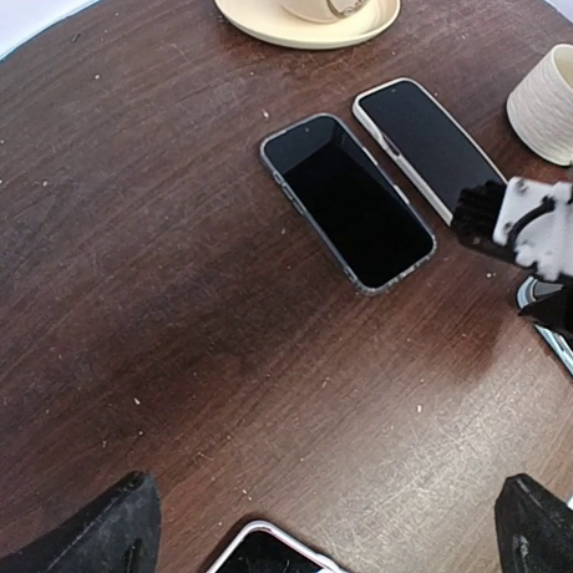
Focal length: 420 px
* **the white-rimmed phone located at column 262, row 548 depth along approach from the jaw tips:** 8 cm
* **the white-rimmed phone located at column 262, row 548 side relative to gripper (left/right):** Left
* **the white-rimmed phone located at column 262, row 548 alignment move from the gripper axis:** Left 4 cm, then down 16 cm
